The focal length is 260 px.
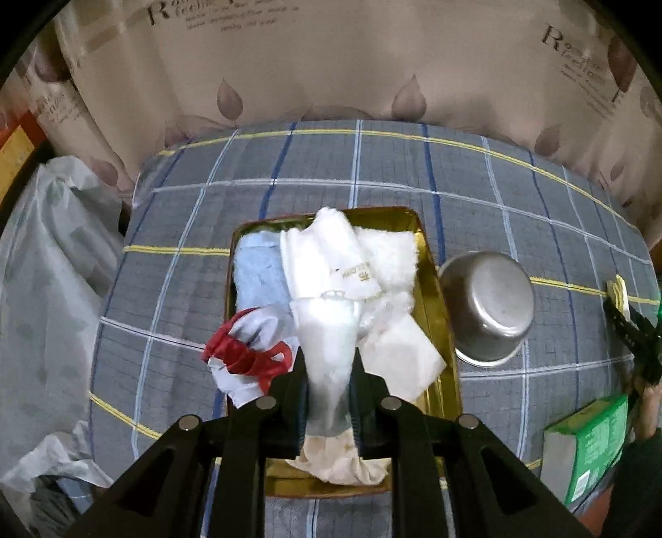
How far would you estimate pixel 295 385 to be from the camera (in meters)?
0.086

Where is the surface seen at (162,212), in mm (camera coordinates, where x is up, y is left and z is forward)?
(106, 241, 306)

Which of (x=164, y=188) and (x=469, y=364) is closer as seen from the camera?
(x=469, y=364)

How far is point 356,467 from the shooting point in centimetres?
15.4

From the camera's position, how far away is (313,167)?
1.022 ft

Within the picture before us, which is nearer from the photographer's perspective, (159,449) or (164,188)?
(159,449)

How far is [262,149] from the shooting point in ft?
1.100

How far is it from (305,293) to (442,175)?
0.260 m

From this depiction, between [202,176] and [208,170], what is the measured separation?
0.012 m

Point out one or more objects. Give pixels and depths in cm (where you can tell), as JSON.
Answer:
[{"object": "thin white cloth", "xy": [327, 331]}, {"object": "light blue towel", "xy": [259, 273], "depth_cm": 21.0}, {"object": "plastic bag", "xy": [41, 290]}, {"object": "green box", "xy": [588, 447]}, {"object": "gold tray", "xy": [430, 265], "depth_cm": 19.9}, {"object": "upturned steel bowl", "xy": [486, 306], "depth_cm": 19.0}]

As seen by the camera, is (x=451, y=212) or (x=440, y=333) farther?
(x=451, y=212)

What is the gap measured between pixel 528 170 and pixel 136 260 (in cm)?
62.5

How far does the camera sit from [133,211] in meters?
0.338

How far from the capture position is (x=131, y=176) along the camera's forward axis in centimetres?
34.5

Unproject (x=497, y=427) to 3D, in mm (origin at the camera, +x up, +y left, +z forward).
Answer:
(-142, -170, 180)

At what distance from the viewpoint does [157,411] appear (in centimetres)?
20.3

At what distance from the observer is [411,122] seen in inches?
12.96

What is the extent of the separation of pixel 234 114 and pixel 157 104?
0.151 meters
